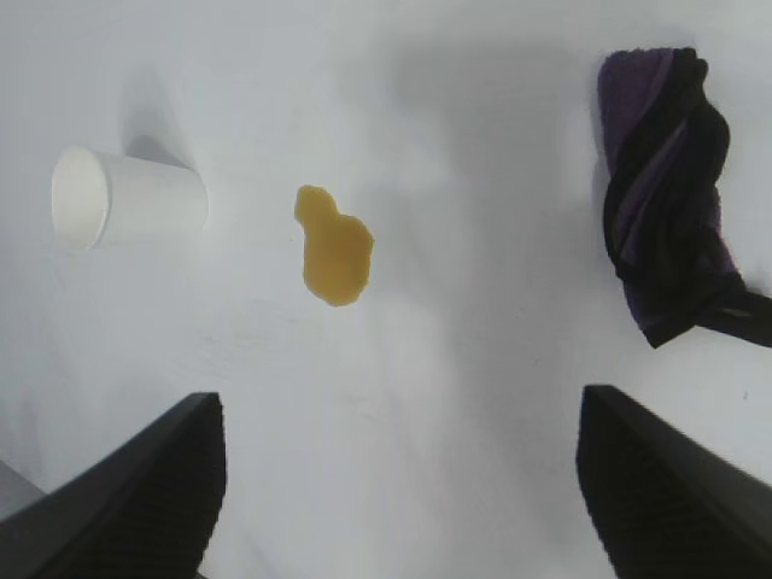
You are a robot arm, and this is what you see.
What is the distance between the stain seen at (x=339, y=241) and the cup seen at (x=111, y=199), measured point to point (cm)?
14 cm

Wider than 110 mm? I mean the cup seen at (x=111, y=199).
No

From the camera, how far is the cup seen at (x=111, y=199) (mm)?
367 mm

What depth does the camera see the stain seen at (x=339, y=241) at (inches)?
15 in

